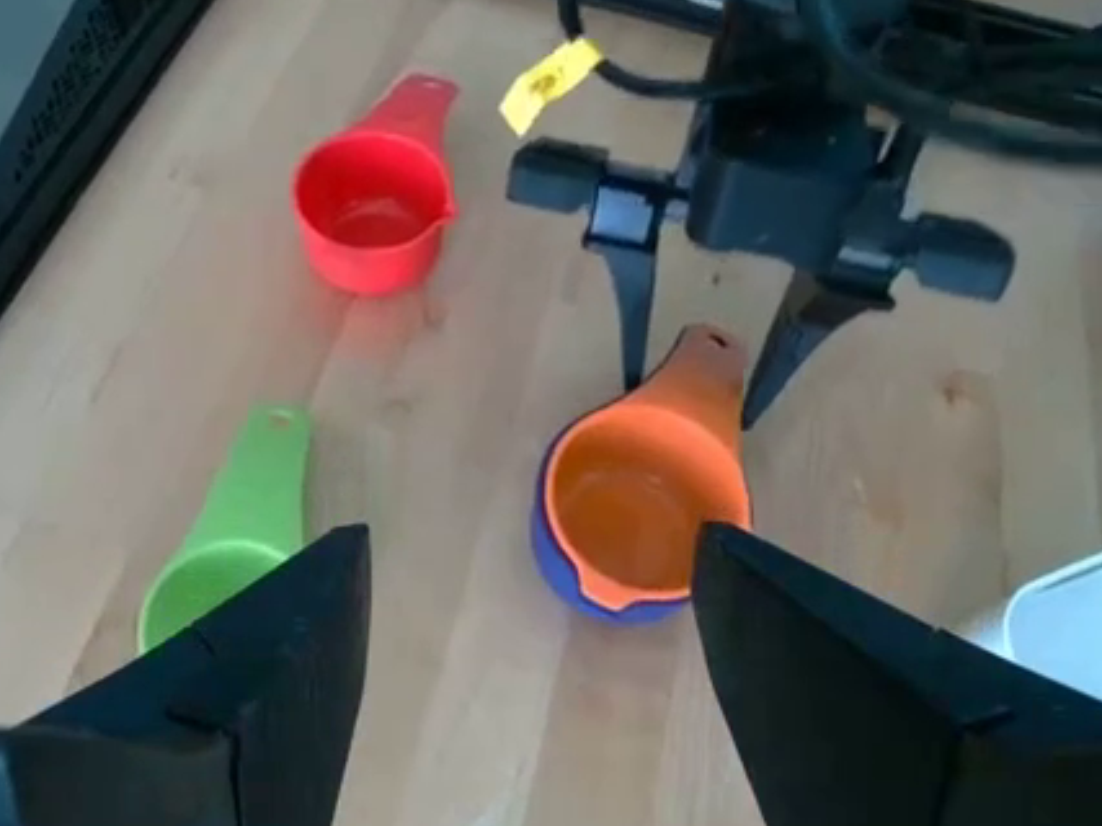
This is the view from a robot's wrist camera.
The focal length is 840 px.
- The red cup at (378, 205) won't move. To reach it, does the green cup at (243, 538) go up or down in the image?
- up
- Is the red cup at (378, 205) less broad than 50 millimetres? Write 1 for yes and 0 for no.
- 0
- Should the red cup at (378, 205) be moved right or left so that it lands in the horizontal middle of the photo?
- right
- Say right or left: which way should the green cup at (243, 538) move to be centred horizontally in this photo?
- right
